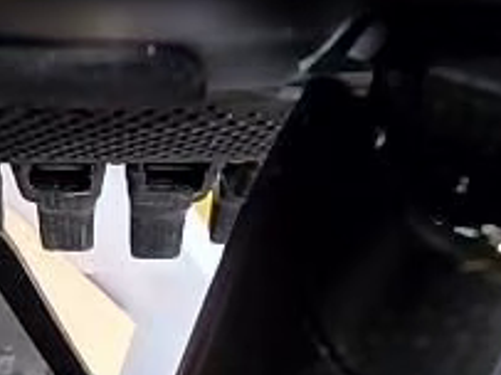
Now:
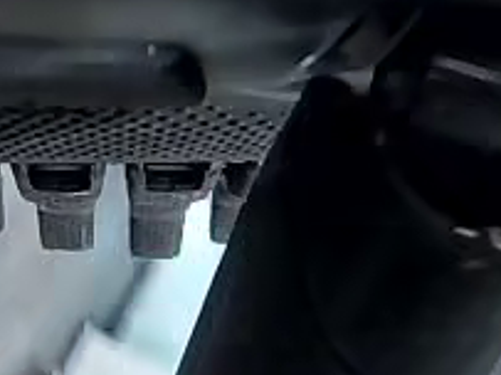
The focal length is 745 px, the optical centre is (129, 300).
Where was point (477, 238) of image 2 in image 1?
on the gripper
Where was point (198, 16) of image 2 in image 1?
on the gripper
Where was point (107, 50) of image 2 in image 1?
on the gripper
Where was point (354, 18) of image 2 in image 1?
on the gripper
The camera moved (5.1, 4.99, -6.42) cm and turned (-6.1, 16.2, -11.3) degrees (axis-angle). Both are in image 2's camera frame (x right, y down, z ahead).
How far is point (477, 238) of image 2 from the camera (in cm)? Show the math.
Match in image 1: it moves with the camera, so can't triangulate
Estimated depth ≈ 5.6 cm
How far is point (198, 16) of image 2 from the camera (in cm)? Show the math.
Match in image 1: it moves with the camera, so can't triangulate
Estimated depth ≈ 5.5 cm
